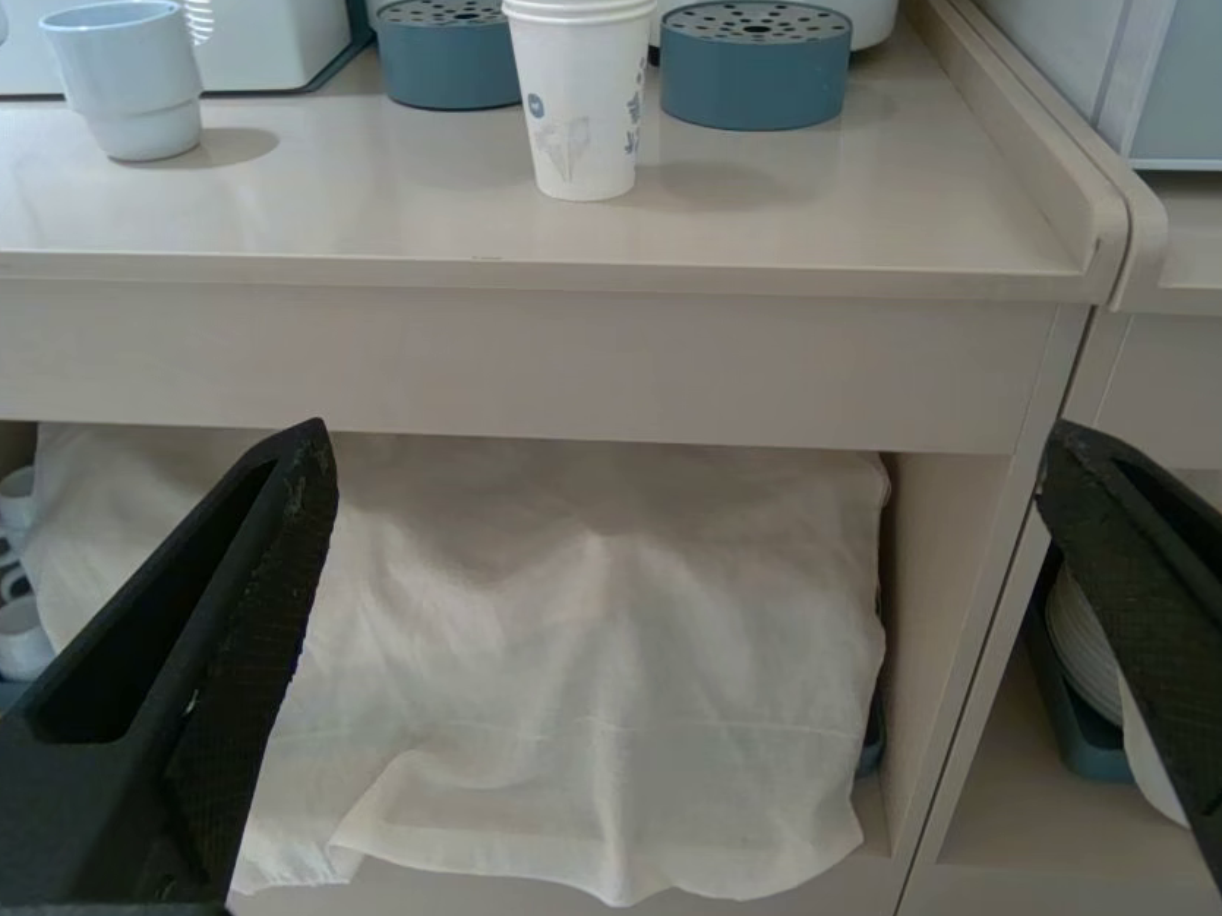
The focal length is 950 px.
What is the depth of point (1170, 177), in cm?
49.9
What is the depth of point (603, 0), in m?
0.429
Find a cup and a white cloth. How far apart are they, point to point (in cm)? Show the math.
Cup: at (119, 41), depth ≈ 51.2 cm
White cloth: at (587, 678), depth ≈ 71.9 cm
Offset across the image ≈ 45.8 cm
Depth offset = 71.9 − 51.2 = 20.7 cm
Straight-line distance = √(offset across the image² + depth offset²) = √(45.8² + 20.7²) = 50.3 cm
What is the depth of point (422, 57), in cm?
60.7
